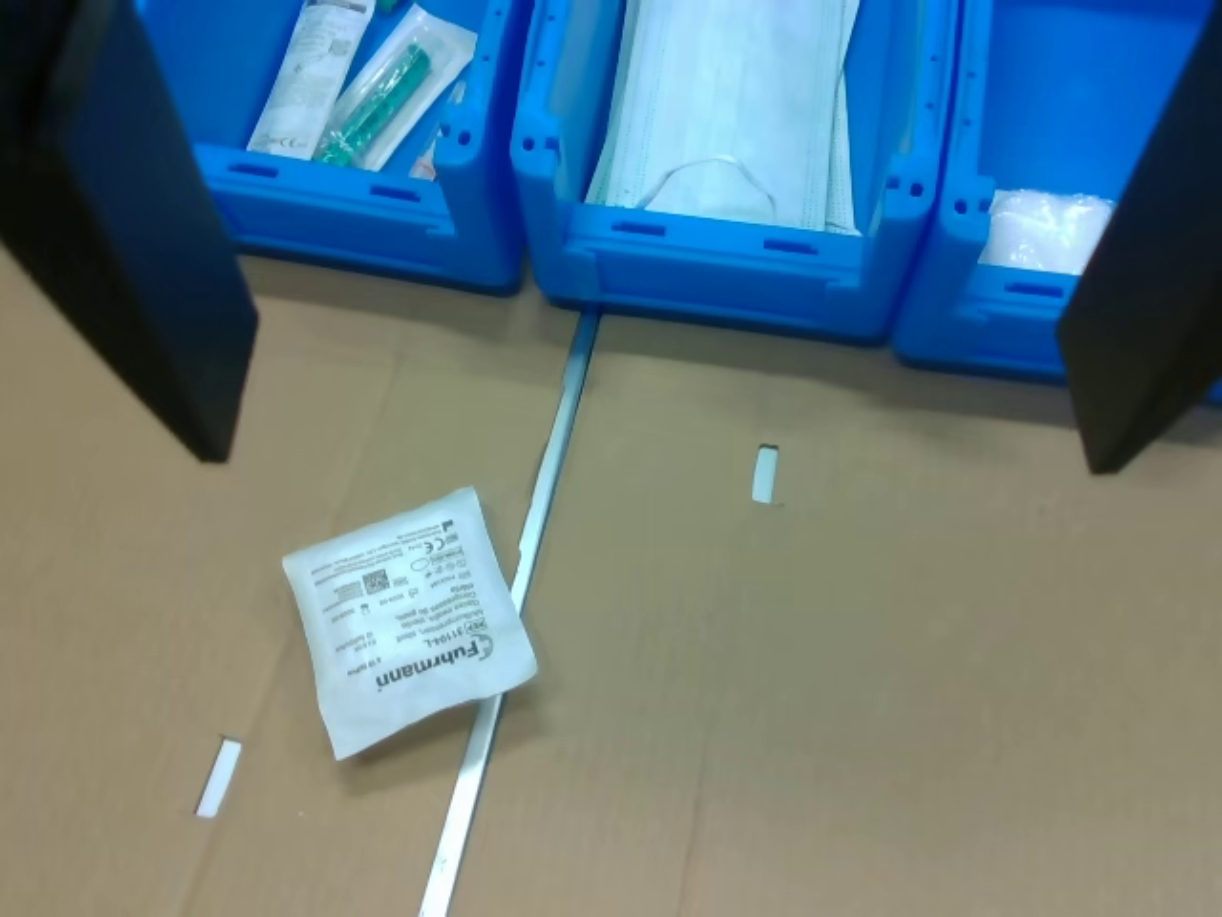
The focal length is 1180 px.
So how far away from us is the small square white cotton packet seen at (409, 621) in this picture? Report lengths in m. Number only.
0.409
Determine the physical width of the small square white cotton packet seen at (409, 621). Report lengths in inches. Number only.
2.8
